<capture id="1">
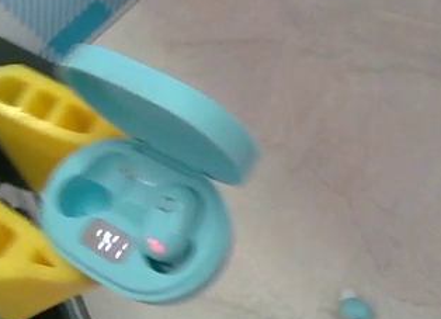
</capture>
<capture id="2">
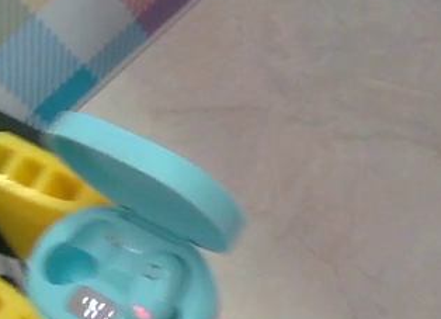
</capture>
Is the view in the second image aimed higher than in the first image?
Yes.
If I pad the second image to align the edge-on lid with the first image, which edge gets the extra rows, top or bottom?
Bottom.
